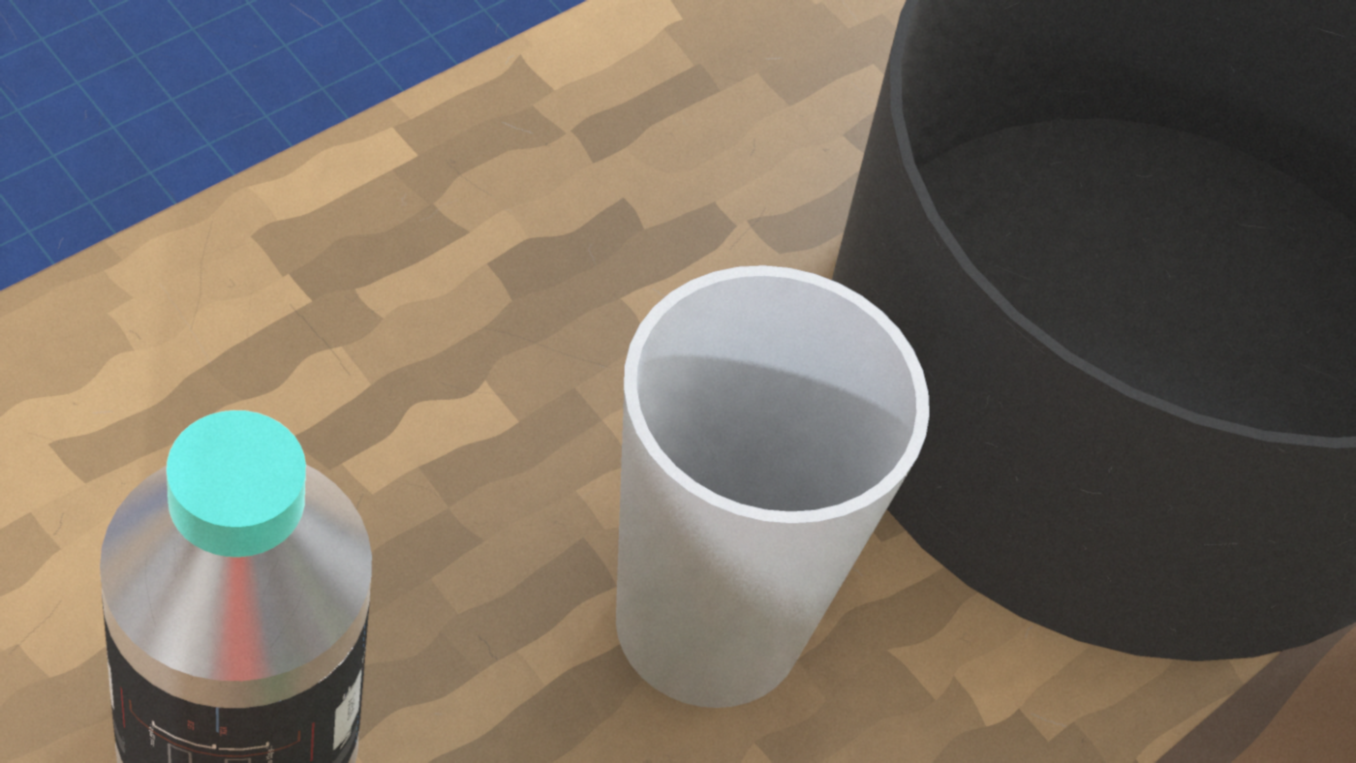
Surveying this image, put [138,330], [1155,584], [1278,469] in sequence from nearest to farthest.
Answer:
[1278,469] < [1155,584] < [138,330]

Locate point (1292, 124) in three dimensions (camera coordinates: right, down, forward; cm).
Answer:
(19.0, -7.9, 83.4)

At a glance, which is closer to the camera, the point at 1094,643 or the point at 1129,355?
the point at 1094,643

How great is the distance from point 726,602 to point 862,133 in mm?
227

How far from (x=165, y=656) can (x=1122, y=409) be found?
0.236 metres

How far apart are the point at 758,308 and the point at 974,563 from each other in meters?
0.117

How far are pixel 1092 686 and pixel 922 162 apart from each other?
0.179 metres

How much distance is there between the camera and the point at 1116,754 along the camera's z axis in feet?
2.397

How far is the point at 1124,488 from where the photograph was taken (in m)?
0.684

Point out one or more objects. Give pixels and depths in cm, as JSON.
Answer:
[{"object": "bottle", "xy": [236, 604], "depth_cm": 59.9}]

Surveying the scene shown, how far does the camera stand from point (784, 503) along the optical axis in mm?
723

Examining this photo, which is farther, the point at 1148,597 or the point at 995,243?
the point at 995,243

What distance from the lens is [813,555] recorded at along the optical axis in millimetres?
642

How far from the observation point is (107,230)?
1.863 m

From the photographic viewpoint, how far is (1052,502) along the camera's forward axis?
0.703 m

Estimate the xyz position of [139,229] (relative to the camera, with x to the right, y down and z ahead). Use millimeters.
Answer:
(-156, -44, 785)

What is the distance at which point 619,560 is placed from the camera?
70.0cm

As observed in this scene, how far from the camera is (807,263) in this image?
0.810 m
